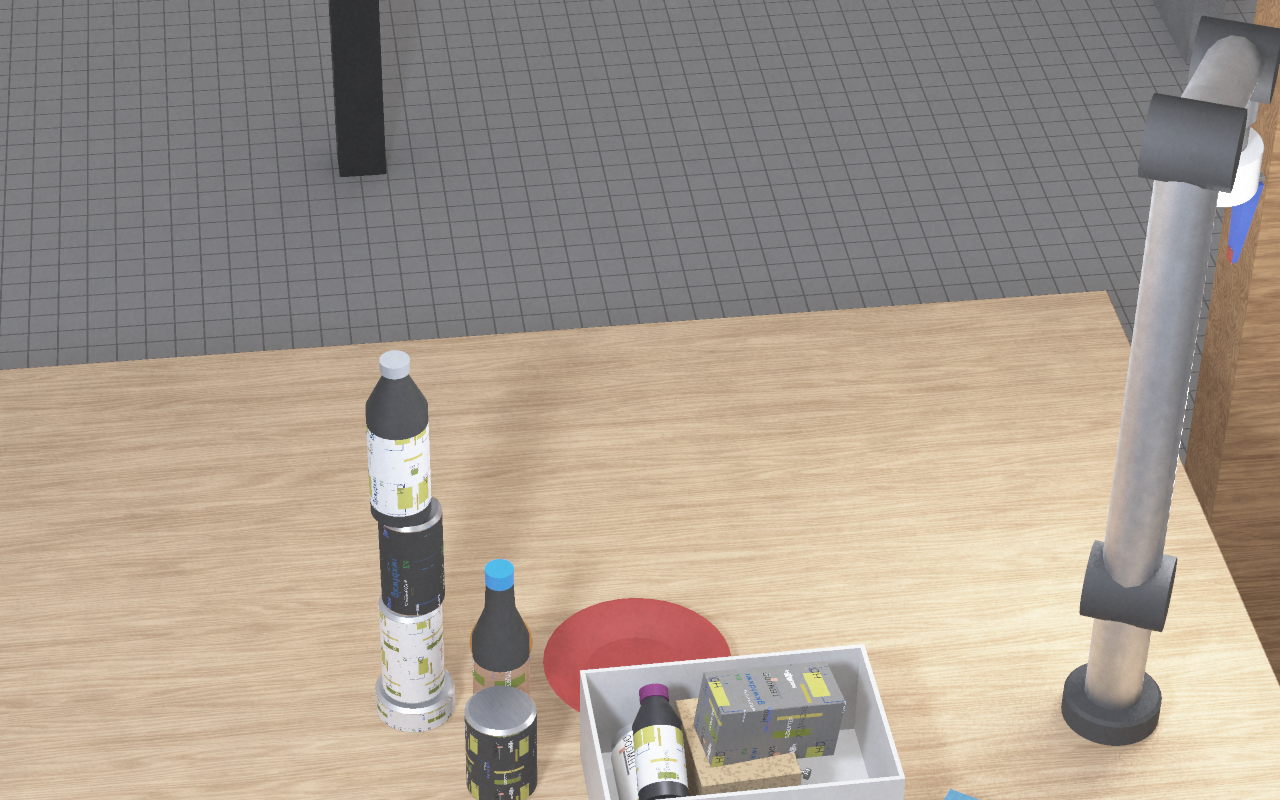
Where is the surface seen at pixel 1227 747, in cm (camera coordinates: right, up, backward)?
(62.6, -37.0, -330.5)

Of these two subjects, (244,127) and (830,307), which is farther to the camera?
(244,127)

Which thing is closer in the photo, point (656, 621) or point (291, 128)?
point (656, 621)

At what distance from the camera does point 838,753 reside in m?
3.286

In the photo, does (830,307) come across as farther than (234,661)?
Yes

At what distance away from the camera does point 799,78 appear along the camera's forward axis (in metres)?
5.811

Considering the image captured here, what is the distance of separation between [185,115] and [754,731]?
2862mm

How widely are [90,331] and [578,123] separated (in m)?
1.033

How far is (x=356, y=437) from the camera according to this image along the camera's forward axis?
12.145ft

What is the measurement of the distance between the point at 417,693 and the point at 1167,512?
0.805 meters

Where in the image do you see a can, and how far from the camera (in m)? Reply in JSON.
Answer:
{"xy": [501, 744], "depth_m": 3.160}

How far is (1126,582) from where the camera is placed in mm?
3187

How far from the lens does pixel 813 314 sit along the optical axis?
12.828 feet

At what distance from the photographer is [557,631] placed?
11.157 ft

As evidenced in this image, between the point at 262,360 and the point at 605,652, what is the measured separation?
679mm

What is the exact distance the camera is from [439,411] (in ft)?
12.282

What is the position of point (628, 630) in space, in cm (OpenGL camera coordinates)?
(-1.3, -25.5, -342.7)

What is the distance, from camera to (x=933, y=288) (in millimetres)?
5286
